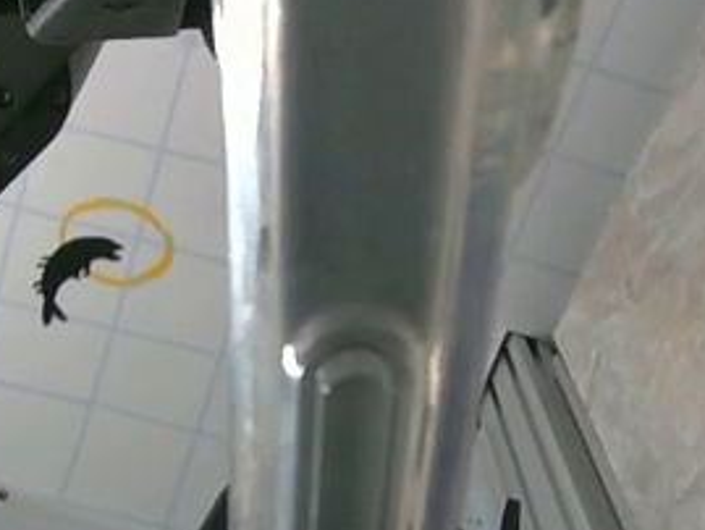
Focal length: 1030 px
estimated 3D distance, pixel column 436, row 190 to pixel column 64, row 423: 78 centimeters
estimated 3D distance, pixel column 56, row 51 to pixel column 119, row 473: 62 centimeters
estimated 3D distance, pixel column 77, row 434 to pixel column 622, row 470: 42 centimeters
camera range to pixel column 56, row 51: 23 centimeters
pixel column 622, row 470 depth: 56 centimeters
